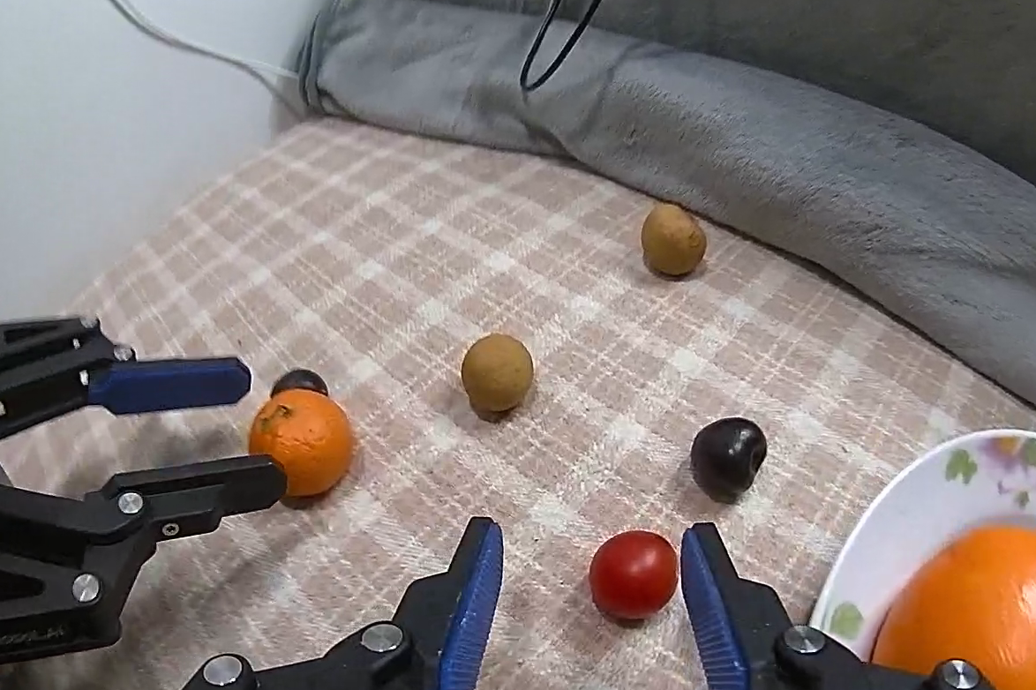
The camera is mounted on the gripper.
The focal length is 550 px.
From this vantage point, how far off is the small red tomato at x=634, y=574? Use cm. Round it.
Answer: Approx. 14 cm
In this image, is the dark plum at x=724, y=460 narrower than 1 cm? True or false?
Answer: False
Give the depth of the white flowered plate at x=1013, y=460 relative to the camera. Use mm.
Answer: Approx. 140 mm
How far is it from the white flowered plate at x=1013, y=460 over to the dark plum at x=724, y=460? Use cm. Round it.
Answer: Approx. 10 cm
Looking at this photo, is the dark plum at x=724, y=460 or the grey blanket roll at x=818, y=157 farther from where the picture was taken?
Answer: The grey blanket roll
